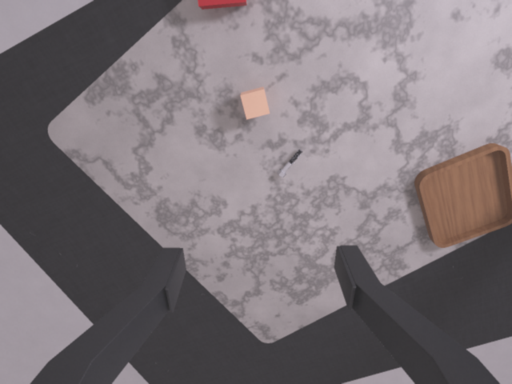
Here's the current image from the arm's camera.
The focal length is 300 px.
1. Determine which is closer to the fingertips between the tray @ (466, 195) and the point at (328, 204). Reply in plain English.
Comparing distances from the fingertips to the tray @ (466, 195) and to the point at (328, 204), the shorter one belongs to the point at (328, 204).
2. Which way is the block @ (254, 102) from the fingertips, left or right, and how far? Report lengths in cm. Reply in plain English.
I need to move sideways to line up with the block @ (254, 102), and the move is 0.3 centimetres left.
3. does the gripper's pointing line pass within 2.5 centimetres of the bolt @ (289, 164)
nope
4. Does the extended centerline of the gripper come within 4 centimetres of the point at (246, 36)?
nope
